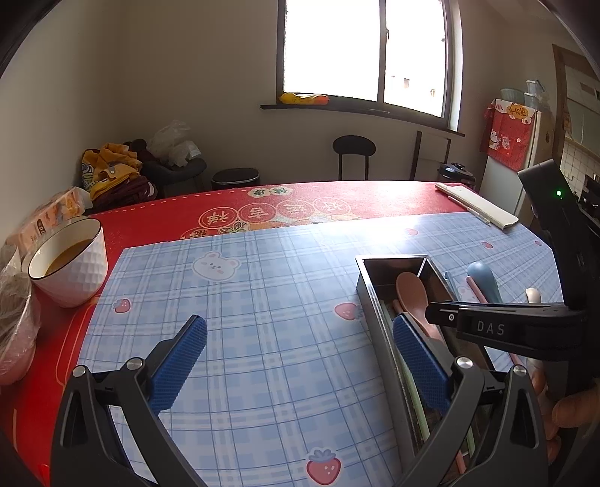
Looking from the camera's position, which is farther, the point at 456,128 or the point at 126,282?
the point at 456,128

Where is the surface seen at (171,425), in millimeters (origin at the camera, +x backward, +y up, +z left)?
(-123, -142, 102)

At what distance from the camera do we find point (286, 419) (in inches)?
5.56

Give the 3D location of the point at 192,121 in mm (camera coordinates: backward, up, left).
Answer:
(-937, 639, 528)

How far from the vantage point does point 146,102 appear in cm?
79.3

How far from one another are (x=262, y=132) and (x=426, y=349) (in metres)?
1.215

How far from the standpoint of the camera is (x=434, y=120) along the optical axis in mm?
1365

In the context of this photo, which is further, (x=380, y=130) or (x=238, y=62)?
(x=380, y=130)

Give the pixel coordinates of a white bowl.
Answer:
(71,266)

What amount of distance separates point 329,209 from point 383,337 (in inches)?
12.11

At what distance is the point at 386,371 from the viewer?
159 millimetres

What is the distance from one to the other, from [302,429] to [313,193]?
1.482 feet

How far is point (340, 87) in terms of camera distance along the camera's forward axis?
3.801 feet

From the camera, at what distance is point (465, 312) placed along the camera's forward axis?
105mm

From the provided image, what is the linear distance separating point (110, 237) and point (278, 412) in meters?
0.428

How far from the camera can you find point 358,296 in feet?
0.825

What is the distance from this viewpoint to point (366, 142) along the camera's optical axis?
1150 mm

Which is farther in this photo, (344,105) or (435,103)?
(435,103)
